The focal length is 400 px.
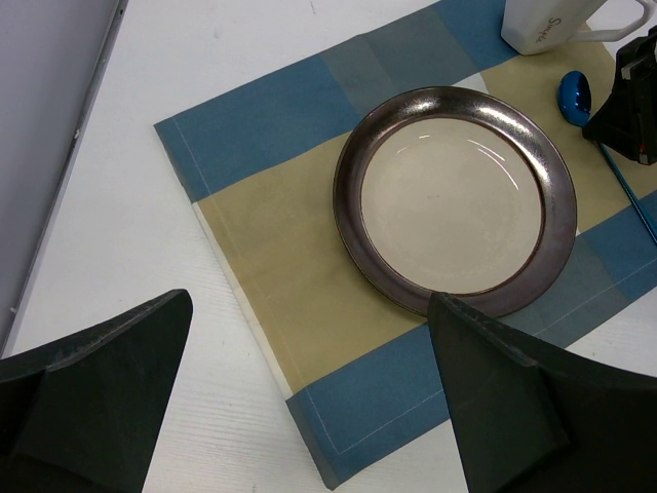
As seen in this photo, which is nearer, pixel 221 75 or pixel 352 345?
pixel 352 345

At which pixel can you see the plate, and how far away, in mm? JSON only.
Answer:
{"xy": [454, 201], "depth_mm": 377}

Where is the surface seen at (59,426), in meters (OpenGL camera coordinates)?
(-0.051, -0.033, -0.075)

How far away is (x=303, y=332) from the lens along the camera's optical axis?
1.161ft

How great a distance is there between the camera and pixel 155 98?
0.397 meters

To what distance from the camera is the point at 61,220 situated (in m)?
0.368

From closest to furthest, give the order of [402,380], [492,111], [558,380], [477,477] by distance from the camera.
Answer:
[558,380] → [477,477] → [402,380] → [492,111]

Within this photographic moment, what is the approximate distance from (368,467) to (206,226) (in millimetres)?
254

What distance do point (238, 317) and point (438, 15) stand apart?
0.378 meters

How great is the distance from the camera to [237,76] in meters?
0.405

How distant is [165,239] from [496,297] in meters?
0.301

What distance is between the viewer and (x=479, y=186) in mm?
381

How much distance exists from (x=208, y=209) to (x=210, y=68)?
15.1 cm

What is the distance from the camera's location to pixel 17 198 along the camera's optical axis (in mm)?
371

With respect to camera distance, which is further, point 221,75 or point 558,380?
point 221,75

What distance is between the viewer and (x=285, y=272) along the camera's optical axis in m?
0.364

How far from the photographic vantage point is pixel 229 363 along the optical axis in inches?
13.70

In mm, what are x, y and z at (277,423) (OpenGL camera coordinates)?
(-40, -145, -339)
